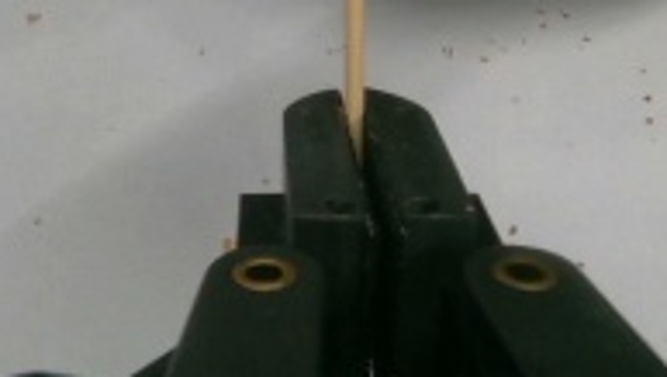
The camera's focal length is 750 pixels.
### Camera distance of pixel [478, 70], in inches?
6.1 in.

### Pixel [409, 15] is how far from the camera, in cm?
15.7 cm.

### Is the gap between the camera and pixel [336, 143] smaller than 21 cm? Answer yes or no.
Yes.

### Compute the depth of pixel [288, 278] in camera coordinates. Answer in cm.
7.2 cm.

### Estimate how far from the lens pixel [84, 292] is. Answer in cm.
12.3 cm.

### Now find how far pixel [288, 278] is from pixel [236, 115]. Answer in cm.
7.3 cm.

